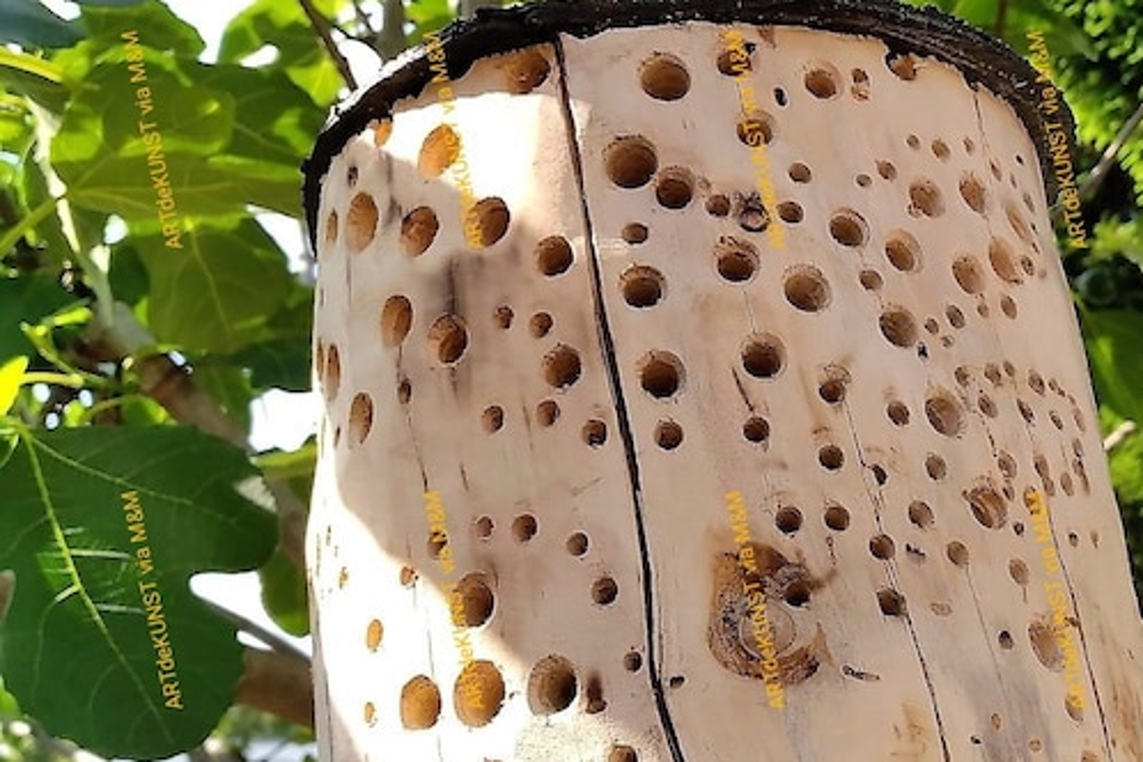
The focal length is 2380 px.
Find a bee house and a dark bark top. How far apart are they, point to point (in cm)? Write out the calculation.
Bee house: pixel (712, 501), depth ~ 55.9 cm
Dark bark top: pixel (710, 8), depth ~ 60.7 cm
Difference across the image ~ 12.6 cm
Depth difference = 60.7 - 55.9 = 4.8 cm
Distance = sqrt(difference across the image**2 + depth difference**2) = sqrt(12.6**2 + 4.8**2) = 13.5 cm
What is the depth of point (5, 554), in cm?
69.4
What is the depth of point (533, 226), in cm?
59.0
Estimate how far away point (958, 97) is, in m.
0.638
